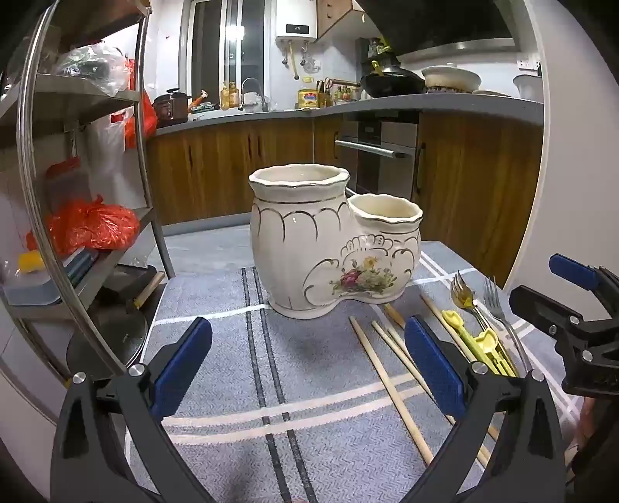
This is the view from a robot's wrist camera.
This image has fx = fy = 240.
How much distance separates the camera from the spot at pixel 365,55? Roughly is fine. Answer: 136 centimeters
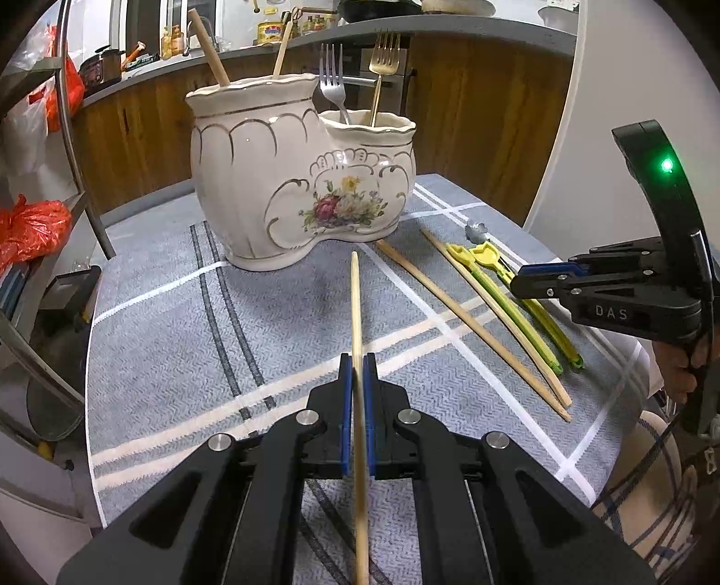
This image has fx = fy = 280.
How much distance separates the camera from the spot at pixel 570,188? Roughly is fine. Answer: 25 centimeters
